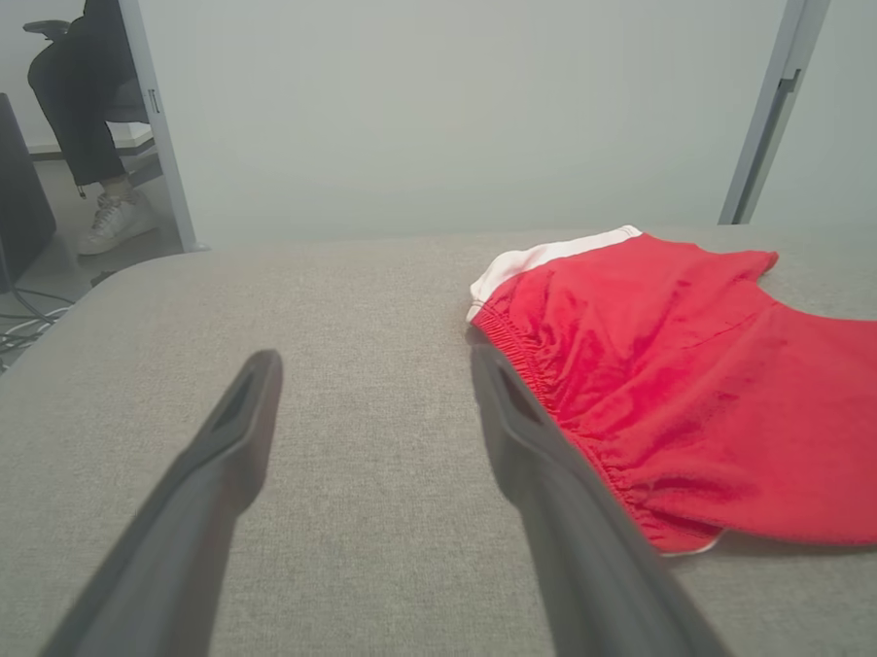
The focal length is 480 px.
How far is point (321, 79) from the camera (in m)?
0.733
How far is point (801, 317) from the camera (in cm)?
33.4
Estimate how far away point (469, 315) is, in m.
0.365
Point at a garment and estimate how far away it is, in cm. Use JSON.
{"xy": [85, 65], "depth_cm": 133.7}
